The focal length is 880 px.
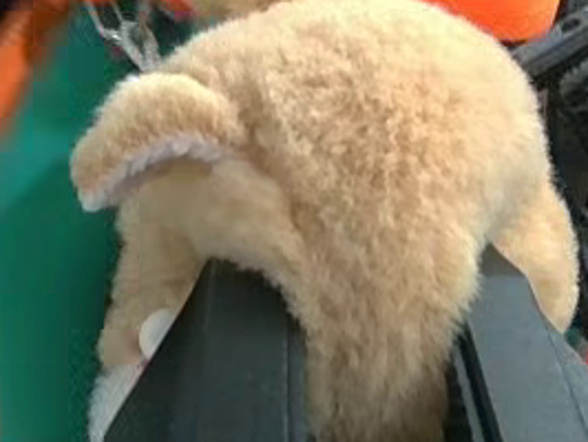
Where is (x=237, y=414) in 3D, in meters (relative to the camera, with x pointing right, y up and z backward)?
(-0.004, -0.014, -0.063)

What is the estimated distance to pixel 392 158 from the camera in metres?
0.074

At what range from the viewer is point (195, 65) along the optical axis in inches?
3.21

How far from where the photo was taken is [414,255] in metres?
0.071

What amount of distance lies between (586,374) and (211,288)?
31mm

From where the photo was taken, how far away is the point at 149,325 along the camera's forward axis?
81 mm

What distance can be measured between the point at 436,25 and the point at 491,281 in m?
0.026

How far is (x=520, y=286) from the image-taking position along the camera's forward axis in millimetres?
75

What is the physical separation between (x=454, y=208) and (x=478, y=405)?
17mm

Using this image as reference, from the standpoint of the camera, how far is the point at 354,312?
7.1 cm

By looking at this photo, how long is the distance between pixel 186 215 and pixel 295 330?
15 millimetres

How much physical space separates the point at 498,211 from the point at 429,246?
0.011 meters

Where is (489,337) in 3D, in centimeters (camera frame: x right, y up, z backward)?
(1.6, -0.9, -7.0)

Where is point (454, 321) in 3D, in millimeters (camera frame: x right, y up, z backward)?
(13, -8, -71)

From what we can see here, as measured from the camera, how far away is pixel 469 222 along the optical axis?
0.075m

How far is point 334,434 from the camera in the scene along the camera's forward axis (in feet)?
0.236

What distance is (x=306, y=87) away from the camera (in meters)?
0.077
